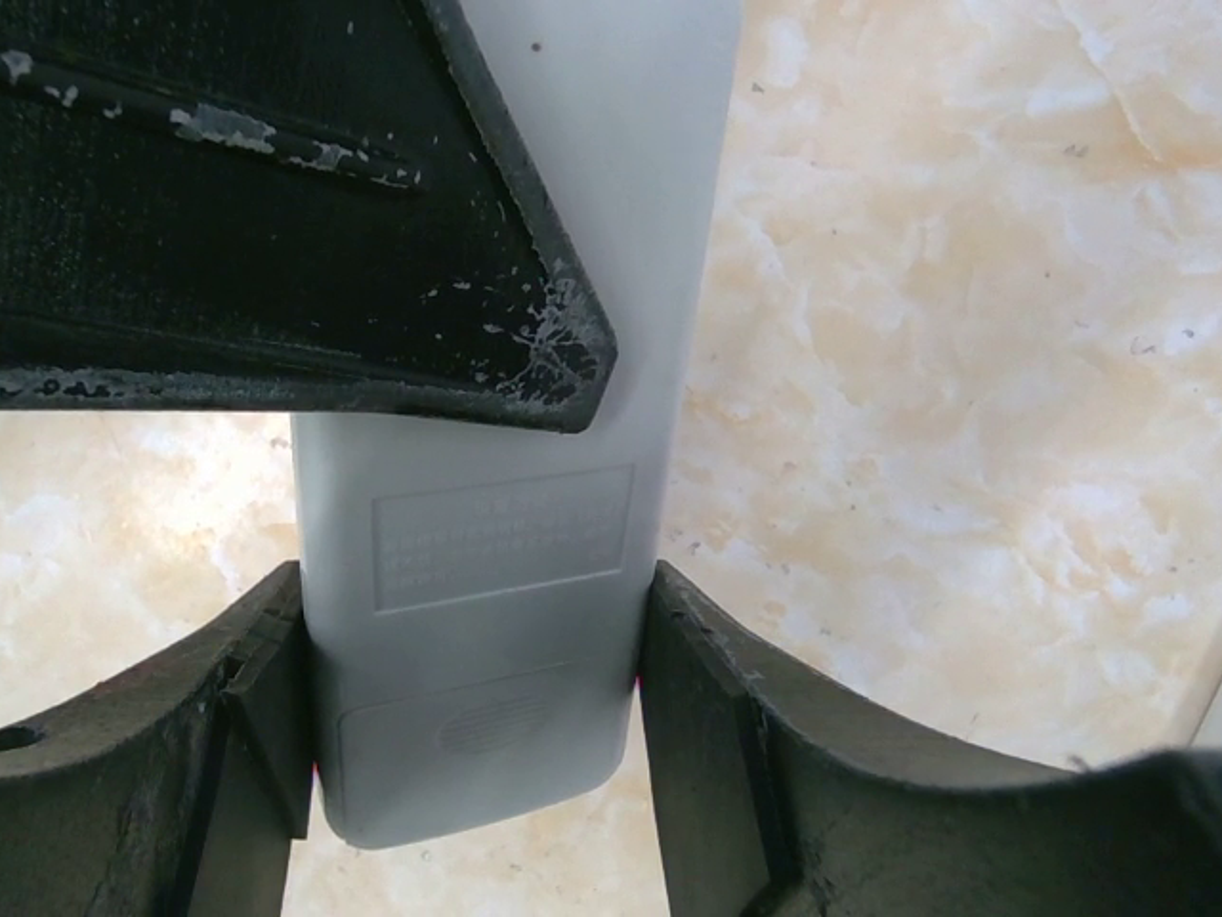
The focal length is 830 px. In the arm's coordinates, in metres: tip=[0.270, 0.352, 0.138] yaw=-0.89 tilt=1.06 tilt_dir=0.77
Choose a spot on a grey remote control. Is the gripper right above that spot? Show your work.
Grey remote control: pixel (476, 575)
Spot straight below the gripper: (480, 577)
Error right in the image ≈ 0.006 m
Error up in the image ≈ -0.001 m
Image right, in the arm's axes = (cos(yaw), sin(yaw)) = (cos(-0.89), sin(-0.89)) = (0.629, -0.777)
Image up, in the arm's axes = (-sin(yaw), cos(yaw)) = (0.777, 0.629)
Move = error right × image right + error up × image up = 0.006 × (0.629, -0.777) + (-0.001) × (0.777, 0.629) = (0.003, -0.005) m
Goal = tip + move = (0.270, 0.352) + (0.003, -0.005) = (0.273, 0.347) m
Distance to move = √(0.003² + (-0.005)²) = 0.006 m
Lined up (within 0.02 m)? 0.006 < 0.02, so yes
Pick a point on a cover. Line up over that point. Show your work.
Cover: pixel (495, 734)
Spot straight below the gripper: (480, 577)
Error right in the image ≈ 0.005 m
Error up in the image ≈ -0.025 m
Image right, in the arm's axes = (cos(yaw), sin(yaw)) = (cos(-0.89), sin(-0.89)) = (0.629, -0.777)
Image up, in the arm's axes = (-sin(yaw), cos(yaw)) = (0.777, 0.629)
Move = error right × image right + error up × image up = 0.005 × (0.629, -0.777) + (-0.025) × (0.777, 0.629) = (-0.016, -0.020) m
Goal = tip + move = (0.270, 0.352) + (-0.016, -0.020) = (0.254, 0.332) m
Distance to move = √((-0.016)² + (-0.020)²) = 0.026 m
Lined up before moving (within 0.02 m)? 0.026 ≥ 0.02, so no
